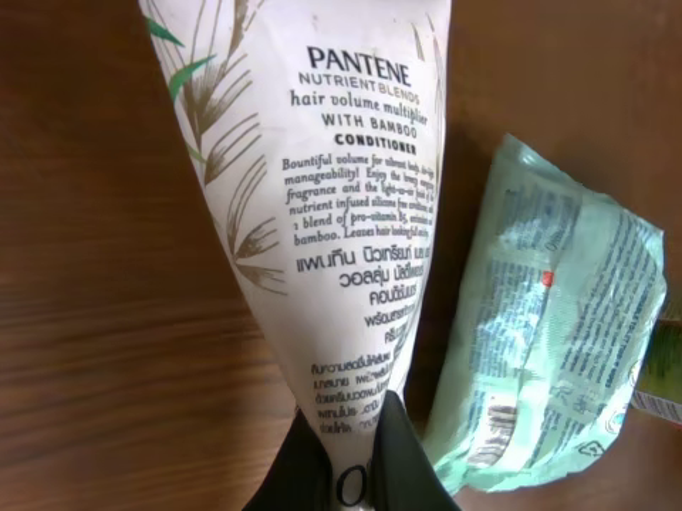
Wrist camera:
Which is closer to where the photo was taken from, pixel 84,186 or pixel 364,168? pixel 364,168
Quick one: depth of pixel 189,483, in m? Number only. 0.15
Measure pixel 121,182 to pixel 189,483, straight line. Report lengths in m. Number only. 0.09
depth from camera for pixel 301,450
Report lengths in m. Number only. 0.07
